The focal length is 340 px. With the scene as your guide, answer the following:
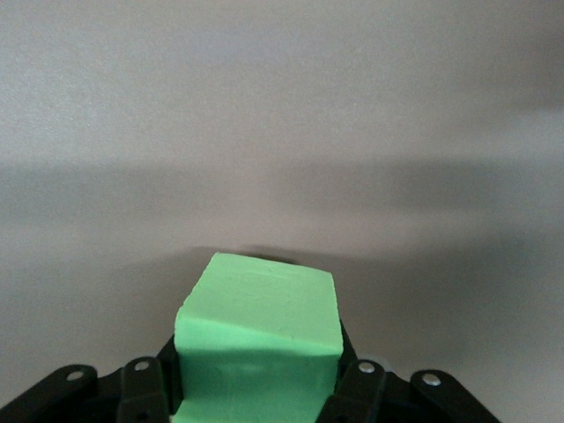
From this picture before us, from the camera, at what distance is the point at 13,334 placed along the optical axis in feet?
0.631

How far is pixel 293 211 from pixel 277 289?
0.209 ft

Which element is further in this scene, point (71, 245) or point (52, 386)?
point (71, 245)

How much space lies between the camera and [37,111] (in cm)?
17.0

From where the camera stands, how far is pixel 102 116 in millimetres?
174

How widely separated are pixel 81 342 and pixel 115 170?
0.340 ft

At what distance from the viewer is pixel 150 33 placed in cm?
16.9

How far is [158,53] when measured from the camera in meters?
0.171

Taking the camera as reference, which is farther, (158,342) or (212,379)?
(158,342)

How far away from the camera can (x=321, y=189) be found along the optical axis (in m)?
0.193

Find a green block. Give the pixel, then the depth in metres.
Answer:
(260, 326), 0.115 metres

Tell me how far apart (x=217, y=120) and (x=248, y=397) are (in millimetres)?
132

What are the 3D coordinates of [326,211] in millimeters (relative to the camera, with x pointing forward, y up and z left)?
(196, 2, -24)

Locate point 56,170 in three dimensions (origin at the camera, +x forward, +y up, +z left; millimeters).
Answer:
(177, 23, 119)

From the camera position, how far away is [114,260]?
0.190m

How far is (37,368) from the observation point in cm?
19.8

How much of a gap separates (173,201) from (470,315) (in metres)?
0.199

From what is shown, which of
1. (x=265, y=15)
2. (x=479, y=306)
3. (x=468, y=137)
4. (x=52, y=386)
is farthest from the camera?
(x=479, y=306)
